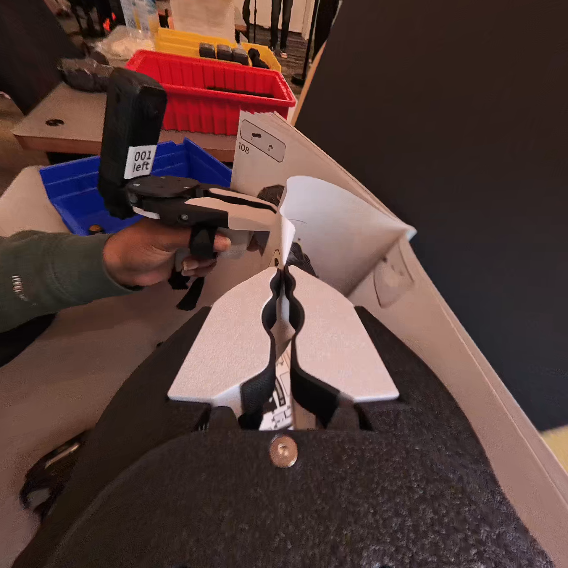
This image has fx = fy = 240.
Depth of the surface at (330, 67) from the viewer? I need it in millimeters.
188 millimeters
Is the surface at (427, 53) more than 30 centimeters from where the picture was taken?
Nope
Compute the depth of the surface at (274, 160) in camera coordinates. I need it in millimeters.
221 millimeters
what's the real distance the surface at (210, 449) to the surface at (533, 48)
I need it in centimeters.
21.0 centimeters
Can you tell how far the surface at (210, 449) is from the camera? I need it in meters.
0.050 meters
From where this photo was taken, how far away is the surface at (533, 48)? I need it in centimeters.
11.5 centimeters
